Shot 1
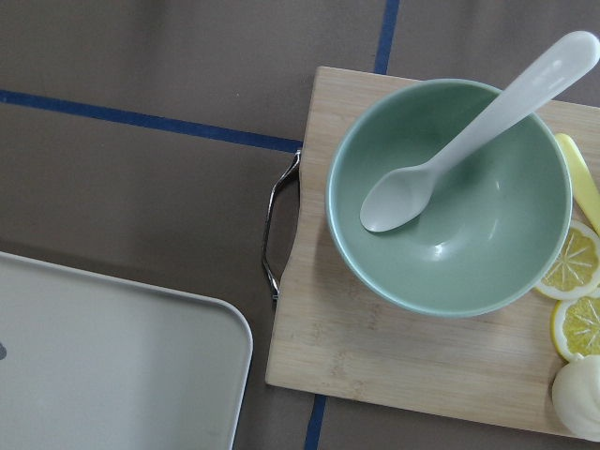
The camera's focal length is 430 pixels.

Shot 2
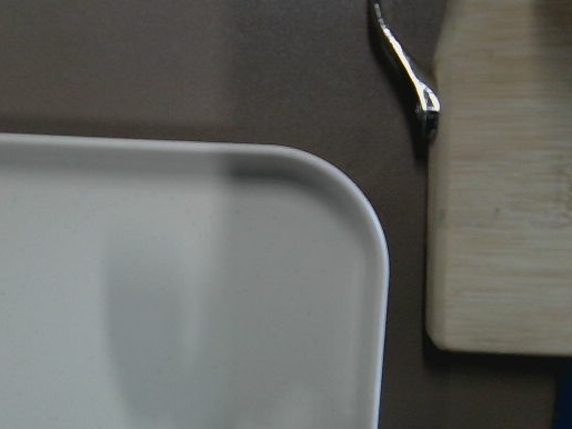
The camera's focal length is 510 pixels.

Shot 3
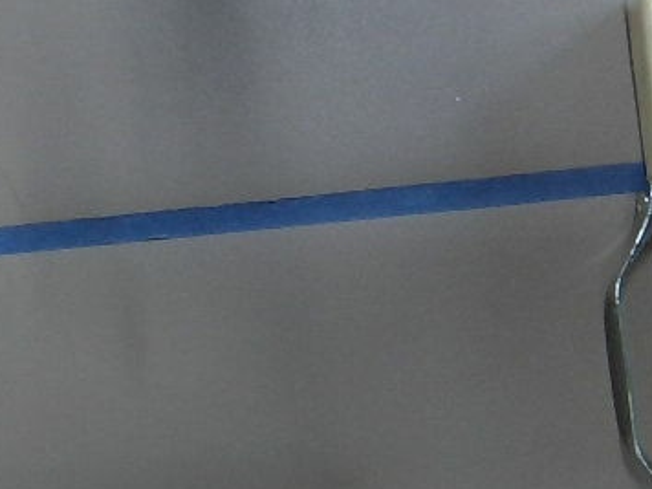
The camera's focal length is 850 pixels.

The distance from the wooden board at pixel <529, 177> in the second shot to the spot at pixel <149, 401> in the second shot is 129 millimeters.
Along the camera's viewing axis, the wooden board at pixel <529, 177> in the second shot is 134 millimeters out.
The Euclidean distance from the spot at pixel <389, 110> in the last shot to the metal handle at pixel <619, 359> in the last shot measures 112 millimeters.
